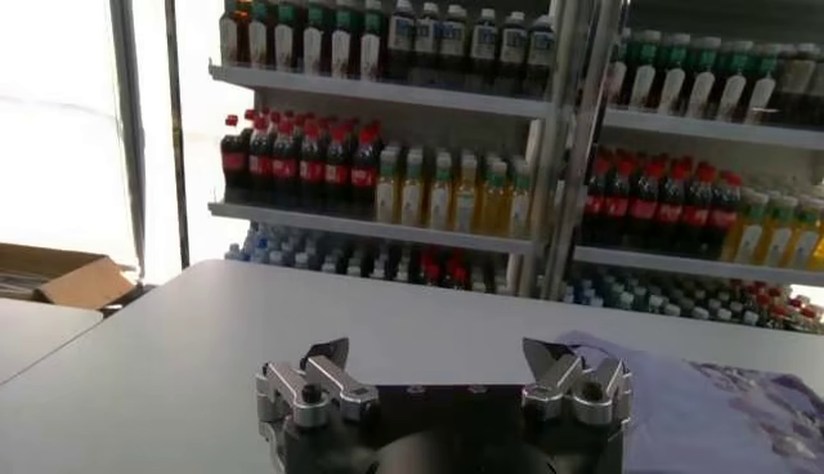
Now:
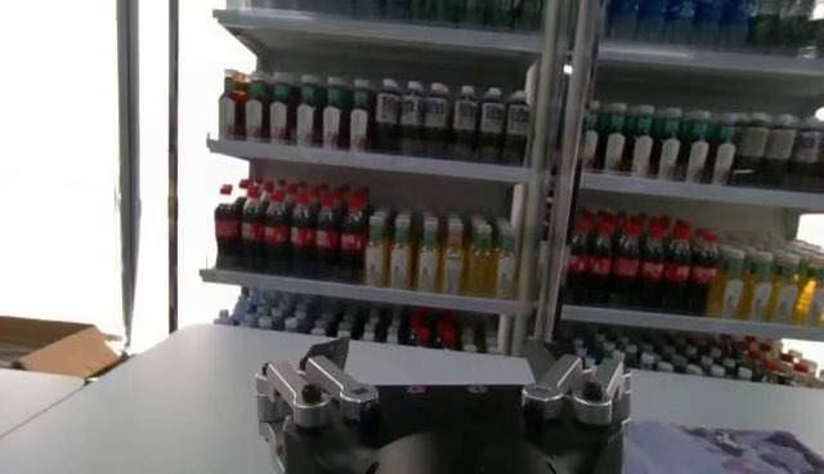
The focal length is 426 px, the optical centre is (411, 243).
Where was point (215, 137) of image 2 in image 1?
[217, 62]
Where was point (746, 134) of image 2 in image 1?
[788, 68]
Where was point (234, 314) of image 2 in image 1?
[245, 249]
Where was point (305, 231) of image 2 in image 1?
[314, 165]
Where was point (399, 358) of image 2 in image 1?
[413, 298]
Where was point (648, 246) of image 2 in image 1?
[667, 188]
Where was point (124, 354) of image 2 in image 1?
[139, 284]
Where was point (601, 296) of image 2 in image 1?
[615, 238]
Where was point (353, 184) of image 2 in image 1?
[363, 117]
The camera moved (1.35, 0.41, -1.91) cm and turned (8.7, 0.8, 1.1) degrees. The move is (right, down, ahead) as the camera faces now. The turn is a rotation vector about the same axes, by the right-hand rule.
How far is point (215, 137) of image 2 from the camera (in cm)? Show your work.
Match in image 1: (217, 62)
Lens distortion: small
Corrected for the turn = (217, 62) rotated by (-8.7, -0.8, -1.1) degrees = (217, 137)
Shift in x = 217 - 215 = 2 px, too small to triangulate
Estimated depth ≈ 119.6 cm
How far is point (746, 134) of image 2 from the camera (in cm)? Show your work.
Match in image 1: (788, 68)
Lens distortion: small
Corrected for the turn = (788, 68) rotated by (-8.7, -0.8, -1.1) degrees = (757, 135)
Shift in x = 757 - 746 = 11 px
Pixels from centre = 757 - 411 = 346 px
Depth = (focal length × move right - pixels from centre × move ahead) / shift = (426 × 1.35 - 346 × (-1.91)) / 11 = (575.1 - (-660.86)) / 11 = 1235.96 / 11 = 112.4 cm
